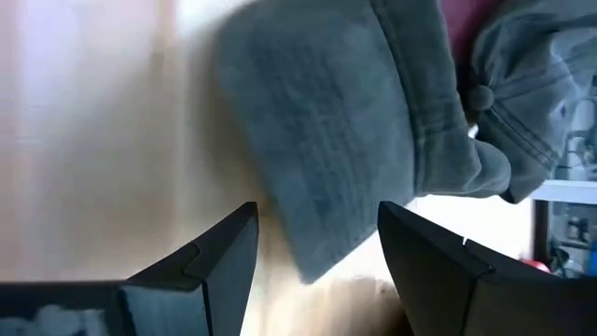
| the surface at (350, 230) depth estimate (centimeters) | 13.9 |
| camera-to-surface at (353, 215) distance (centimeters) | 13.8 |
| direct distance the surface at (509, 269)–the surface at (57, 77) (centimeters) | 12.5 |
